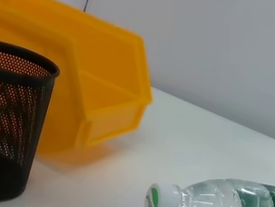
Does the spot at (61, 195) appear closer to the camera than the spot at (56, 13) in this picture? Yes
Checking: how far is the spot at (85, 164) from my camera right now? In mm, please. 541 mm
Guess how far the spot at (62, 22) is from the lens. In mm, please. 640 mm
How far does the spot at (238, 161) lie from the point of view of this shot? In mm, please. 705 mm
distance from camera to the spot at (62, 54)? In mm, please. 486 mm
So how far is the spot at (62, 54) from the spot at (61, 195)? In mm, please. 123 mm
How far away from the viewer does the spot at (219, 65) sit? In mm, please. 928 mm
